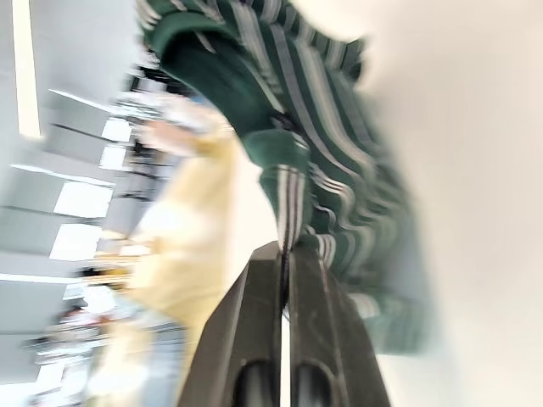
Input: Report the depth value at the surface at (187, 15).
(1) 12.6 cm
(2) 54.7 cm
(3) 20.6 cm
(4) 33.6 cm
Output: 1
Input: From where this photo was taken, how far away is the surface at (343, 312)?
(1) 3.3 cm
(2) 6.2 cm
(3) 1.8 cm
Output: 2
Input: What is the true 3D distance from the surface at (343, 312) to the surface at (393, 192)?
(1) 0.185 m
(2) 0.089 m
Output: 1
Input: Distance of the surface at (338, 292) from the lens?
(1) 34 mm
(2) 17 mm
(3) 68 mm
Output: 3
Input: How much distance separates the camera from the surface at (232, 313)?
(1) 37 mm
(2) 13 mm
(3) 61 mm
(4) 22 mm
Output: 3
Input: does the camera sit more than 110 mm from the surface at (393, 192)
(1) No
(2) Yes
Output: 2
